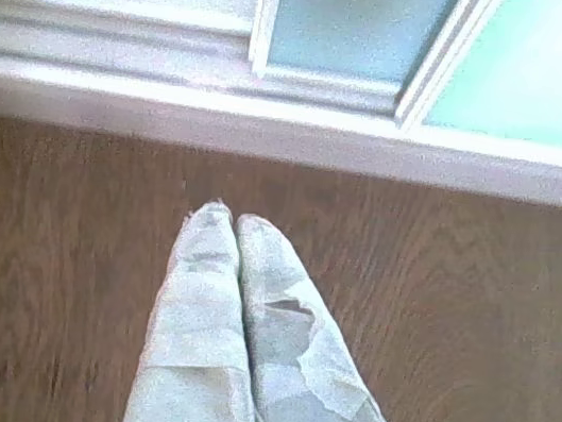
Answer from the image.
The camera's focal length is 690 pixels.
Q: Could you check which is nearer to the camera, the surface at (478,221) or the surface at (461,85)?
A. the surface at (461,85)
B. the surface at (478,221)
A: A.
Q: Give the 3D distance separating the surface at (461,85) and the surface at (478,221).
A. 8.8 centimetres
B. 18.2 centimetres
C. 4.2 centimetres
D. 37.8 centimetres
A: B.
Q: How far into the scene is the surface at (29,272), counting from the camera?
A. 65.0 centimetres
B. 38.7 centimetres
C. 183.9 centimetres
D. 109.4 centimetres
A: A.
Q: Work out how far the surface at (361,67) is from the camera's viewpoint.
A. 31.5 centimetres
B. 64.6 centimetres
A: B.
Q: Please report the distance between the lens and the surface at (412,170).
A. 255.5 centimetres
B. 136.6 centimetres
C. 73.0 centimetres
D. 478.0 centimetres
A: C.
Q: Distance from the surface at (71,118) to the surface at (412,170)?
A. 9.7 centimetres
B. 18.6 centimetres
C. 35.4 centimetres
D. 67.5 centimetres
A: C.
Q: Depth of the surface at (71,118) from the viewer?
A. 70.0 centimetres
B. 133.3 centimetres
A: A.
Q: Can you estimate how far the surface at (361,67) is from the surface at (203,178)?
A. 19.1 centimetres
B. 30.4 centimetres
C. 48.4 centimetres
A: A.
